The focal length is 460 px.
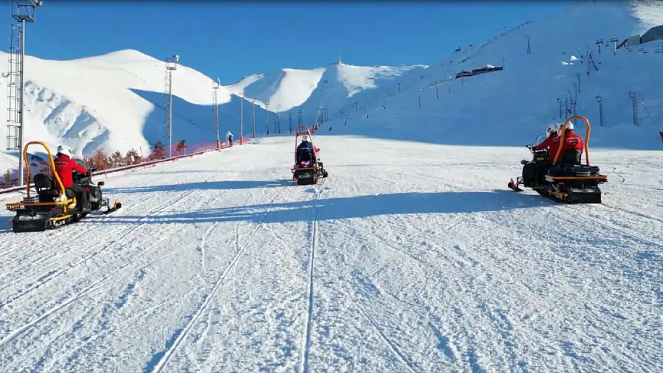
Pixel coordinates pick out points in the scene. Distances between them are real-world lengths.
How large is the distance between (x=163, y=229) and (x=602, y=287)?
6.82 meters

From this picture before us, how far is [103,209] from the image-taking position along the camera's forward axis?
10578 millimetres

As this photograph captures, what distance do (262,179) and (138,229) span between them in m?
7.36

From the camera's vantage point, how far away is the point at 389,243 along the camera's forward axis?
6.82m

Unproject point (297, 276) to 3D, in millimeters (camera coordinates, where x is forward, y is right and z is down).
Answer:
(5414, -406, 1065)

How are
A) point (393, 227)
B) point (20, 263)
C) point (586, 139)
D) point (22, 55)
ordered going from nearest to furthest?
point (20, 263)
point (393, 227)
point (586, 139)
point (22, 55)

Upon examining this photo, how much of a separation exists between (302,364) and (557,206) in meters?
7.61

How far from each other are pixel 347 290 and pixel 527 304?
70.1 inches

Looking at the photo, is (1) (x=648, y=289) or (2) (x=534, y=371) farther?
(1) (x=648, y=289)

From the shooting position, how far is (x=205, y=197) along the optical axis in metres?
12.1

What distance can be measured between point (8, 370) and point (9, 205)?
6.17 meters

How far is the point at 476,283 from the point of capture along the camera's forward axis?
4988 mm

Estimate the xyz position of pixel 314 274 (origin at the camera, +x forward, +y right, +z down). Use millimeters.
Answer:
(5492, -204, 1052)

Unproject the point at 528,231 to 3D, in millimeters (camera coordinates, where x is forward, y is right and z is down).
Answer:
(7277, 3125, 721)

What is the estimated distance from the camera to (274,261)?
6082 mm

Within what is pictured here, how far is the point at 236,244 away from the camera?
277 inches

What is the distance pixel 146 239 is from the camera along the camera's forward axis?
24.7 feet

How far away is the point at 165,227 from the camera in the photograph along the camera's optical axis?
8430mm

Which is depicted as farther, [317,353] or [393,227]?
[393,227]

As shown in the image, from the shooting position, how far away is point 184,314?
437 cm

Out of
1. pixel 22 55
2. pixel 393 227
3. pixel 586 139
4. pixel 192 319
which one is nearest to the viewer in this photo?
pixel 192 319

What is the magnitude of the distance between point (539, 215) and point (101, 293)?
7.31m

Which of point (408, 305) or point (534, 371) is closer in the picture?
point (534, 371)
